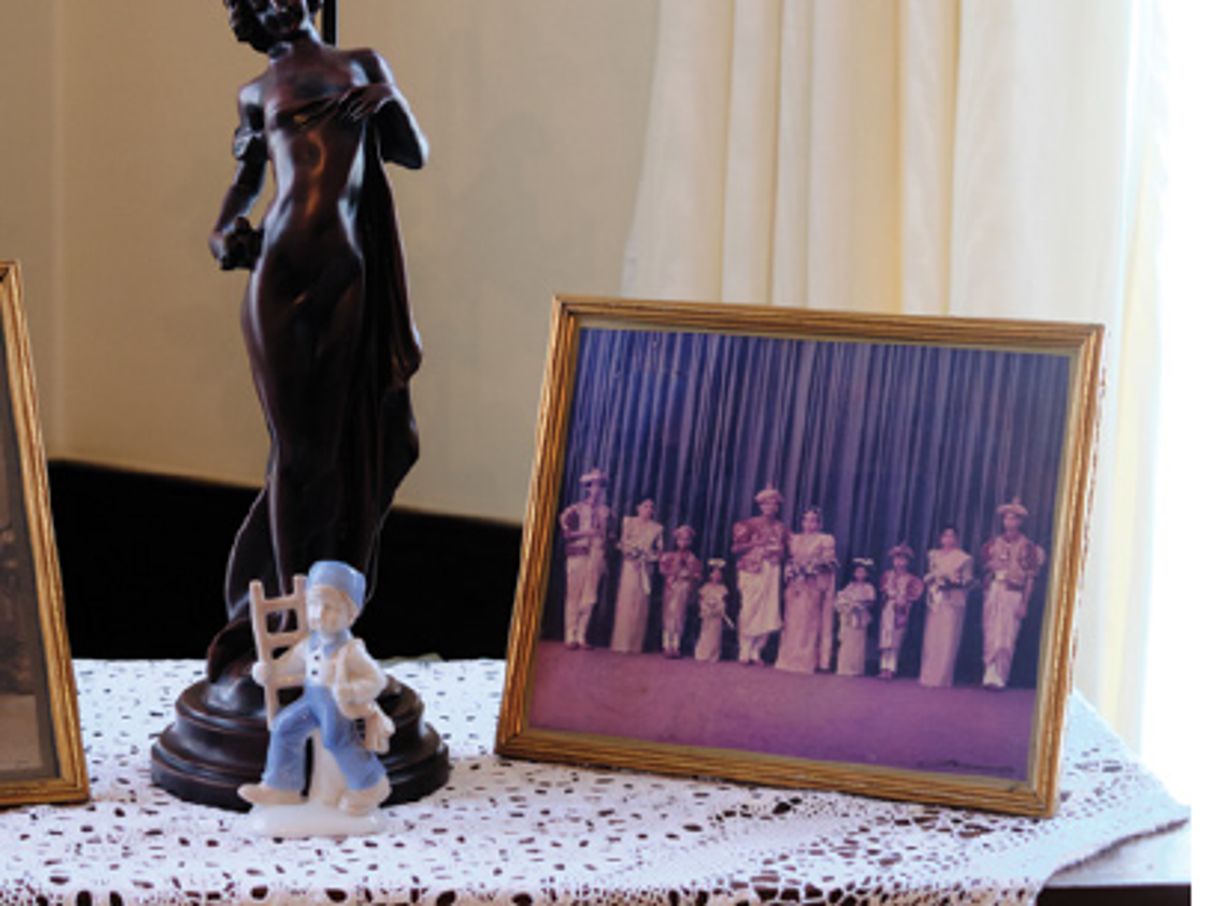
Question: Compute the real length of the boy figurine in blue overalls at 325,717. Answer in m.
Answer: 0.13

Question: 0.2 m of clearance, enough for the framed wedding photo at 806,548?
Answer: No

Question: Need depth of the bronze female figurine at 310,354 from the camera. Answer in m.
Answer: 1.56

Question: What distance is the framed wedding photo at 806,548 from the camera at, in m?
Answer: 1.60

